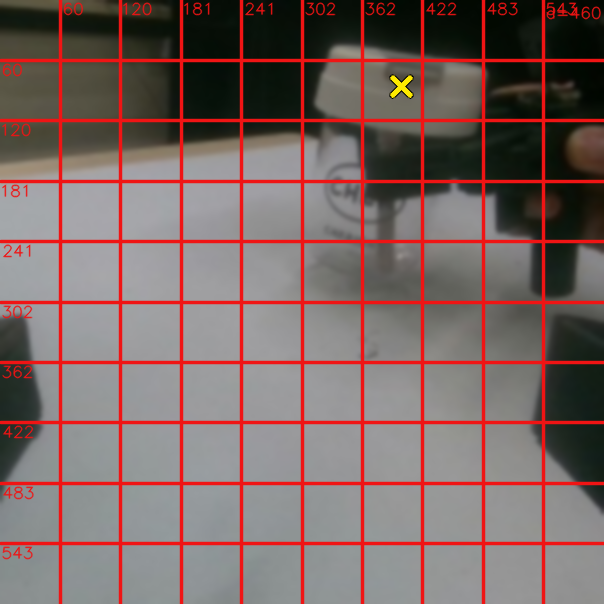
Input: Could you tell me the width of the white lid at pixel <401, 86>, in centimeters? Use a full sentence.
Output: The white lid at pixel <401, 86> measures 3.2 cm across.
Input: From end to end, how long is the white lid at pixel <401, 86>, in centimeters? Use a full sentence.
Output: Lengthwise, the white lid at pixel <401, 86> comes in at around 7.6 cm.
